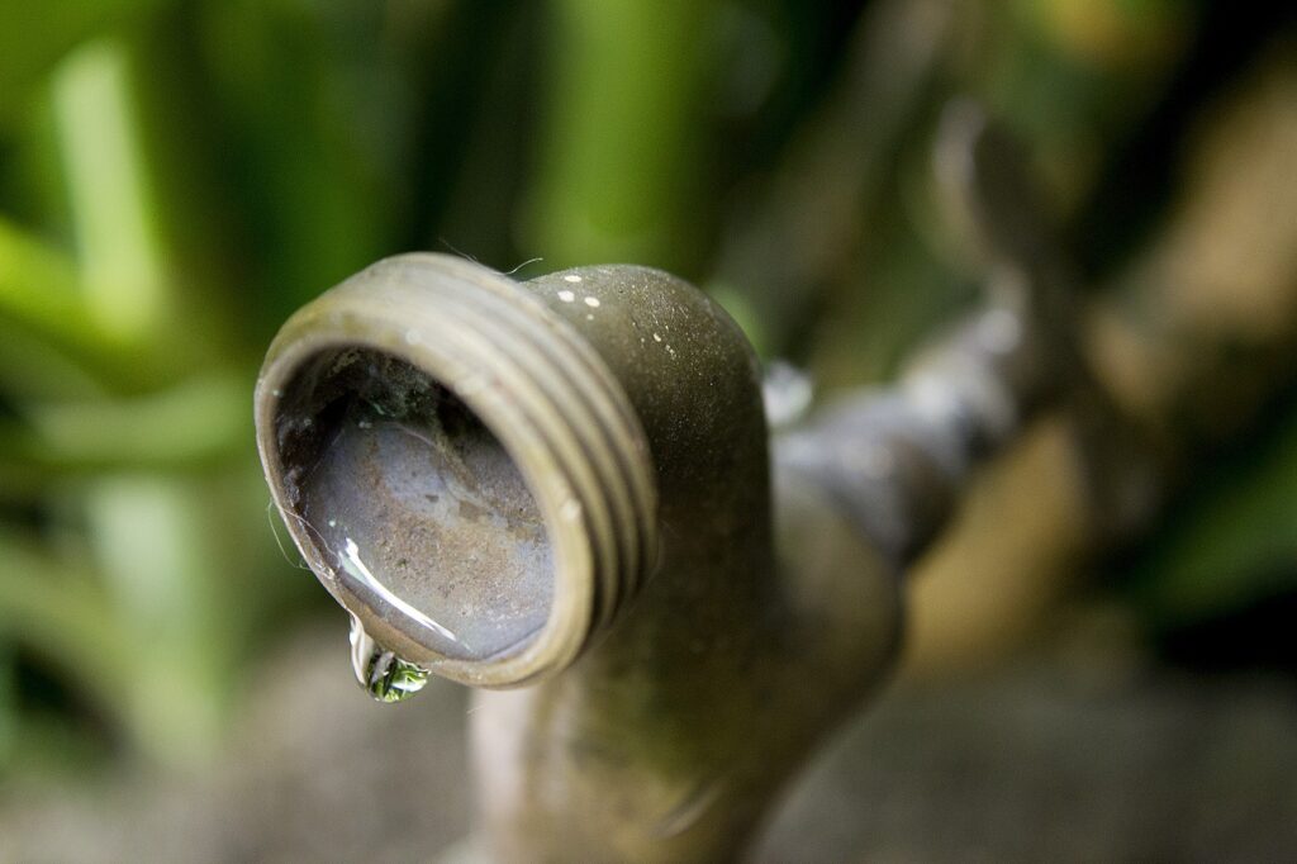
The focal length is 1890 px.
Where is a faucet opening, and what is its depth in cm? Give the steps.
Position in the image: (416, 503)
Opposite edges: (302, 364), (527, 646)
Size in the image = √((527 - 302)² + (646 - 364)²) = 361 px
Actual size ≈ 2.2 cm
Depth = focal length · actual size / size in the image = 1890 · 2.2 / 361 = 11.5 cm
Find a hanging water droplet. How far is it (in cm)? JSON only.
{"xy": [383, 668], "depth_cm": 12.2}
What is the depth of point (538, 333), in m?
0.10
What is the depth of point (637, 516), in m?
0.10
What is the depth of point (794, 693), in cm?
14.7
